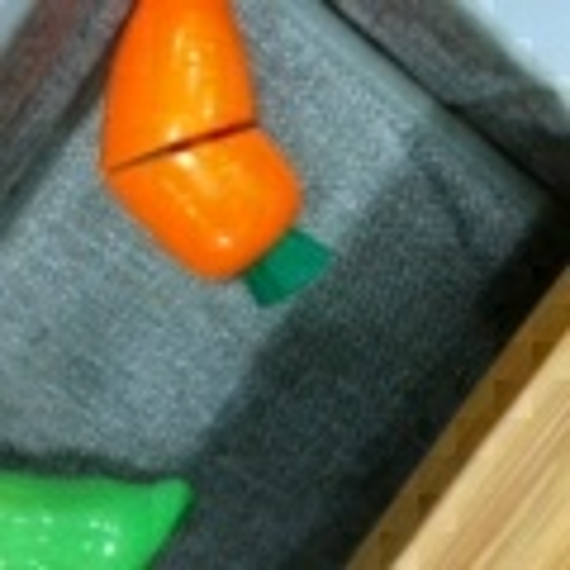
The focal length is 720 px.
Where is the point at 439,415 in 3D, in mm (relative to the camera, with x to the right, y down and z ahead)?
(35, 29, 194)

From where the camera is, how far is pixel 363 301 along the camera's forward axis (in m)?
0.19

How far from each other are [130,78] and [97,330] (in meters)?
0.07

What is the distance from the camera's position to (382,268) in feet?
0.61

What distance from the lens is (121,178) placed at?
15.0 cm

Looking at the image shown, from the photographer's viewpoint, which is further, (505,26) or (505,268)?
(505,268)

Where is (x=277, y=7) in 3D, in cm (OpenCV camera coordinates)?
(-0.7, -7.1, 17.2)

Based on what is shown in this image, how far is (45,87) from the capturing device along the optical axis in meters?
0.15

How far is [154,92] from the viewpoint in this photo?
147 millimetres

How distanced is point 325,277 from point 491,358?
4.9 centimetres

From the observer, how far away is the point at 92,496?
179 millimetres

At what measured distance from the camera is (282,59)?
0.17 meters

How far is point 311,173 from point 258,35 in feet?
0.11

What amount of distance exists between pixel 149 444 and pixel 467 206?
4.14 inches

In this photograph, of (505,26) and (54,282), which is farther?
(54,282)

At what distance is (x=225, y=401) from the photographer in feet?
0.63

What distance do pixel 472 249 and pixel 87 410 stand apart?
0.11 m

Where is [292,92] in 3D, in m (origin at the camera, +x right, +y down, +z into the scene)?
(-0.004, -0.053, 0.176)

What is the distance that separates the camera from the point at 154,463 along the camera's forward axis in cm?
19.6

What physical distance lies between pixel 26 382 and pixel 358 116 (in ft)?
0.36
